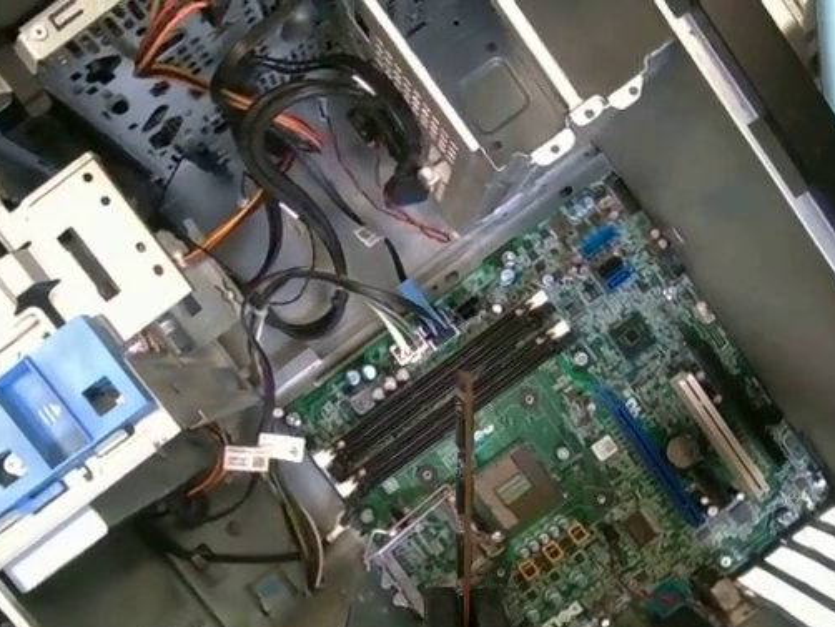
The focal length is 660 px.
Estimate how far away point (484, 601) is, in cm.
15.2
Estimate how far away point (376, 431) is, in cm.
37.9
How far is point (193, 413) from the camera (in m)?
0.258
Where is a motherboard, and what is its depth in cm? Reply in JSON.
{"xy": [639, 461], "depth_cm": 39.4}
